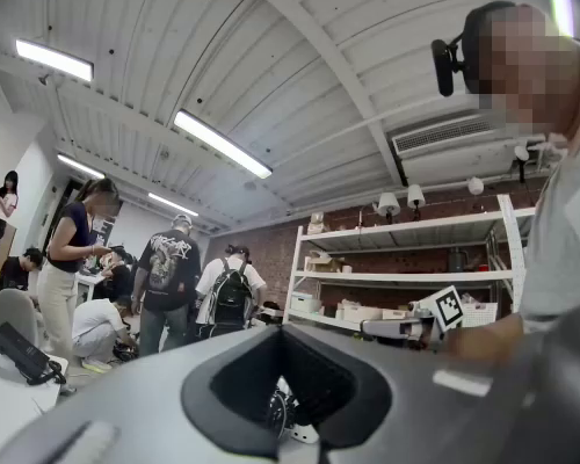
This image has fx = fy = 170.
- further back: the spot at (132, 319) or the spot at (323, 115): spot at (132, 319)
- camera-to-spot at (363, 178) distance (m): 2.41
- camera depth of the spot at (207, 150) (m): 2.27
